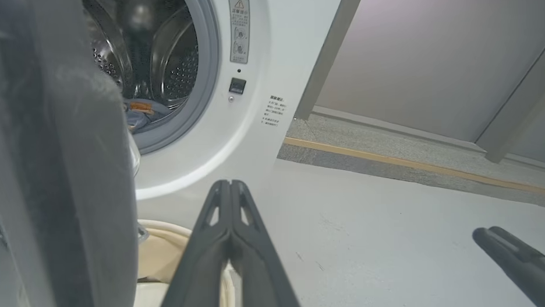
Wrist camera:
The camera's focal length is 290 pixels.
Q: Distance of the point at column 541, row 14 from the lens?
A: Approximately 135.9 cm
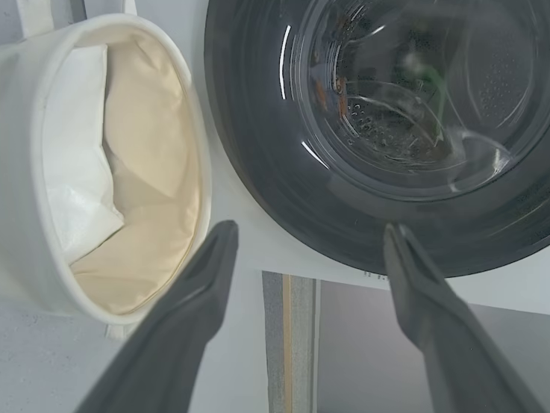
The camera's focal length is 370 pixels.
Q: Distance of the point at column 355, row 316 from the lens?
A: Approximately 165.0 cm
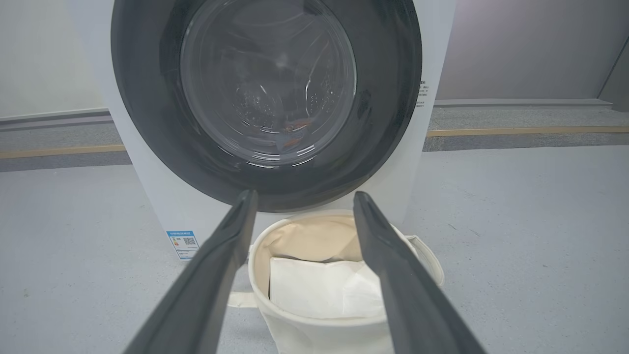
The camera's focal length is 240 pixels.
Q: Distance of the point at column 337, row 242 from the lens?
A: Approximately 57.6 cm
